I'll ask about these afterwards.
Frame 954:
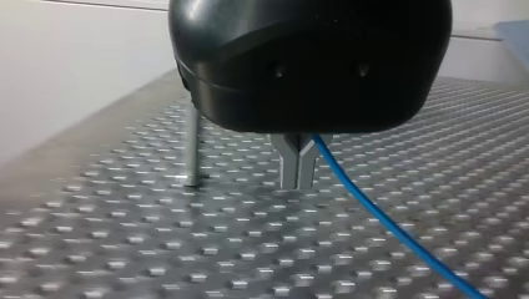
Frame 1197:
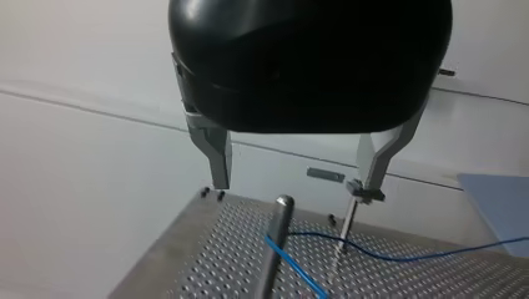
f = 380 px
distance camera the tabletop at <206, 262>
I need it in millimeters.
451 millimetres.
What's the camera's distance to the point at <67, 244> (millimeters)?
1274 millimetres.
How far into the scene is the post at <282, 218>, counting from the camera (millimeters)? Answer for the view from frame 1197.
227 millimetres.
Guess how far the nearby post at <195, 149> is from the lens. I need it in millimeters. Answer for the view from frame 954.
249 millimetres.
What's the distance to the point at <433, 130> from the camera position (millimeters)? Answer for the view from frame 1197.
1365 millimetres.
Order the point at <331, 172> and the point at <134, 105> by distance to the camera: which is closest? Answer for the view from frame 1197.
The point at <331, 172>.
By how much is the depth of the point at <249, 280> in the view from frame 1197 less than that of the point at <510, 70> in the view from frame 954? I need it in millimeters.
626 millimetres.
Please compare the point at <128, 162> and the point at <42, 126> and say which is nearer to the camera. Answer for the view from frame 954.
The point at <128, 162>.
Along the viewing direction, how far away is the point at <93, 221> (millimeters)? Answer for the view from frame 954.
215 millimetres.
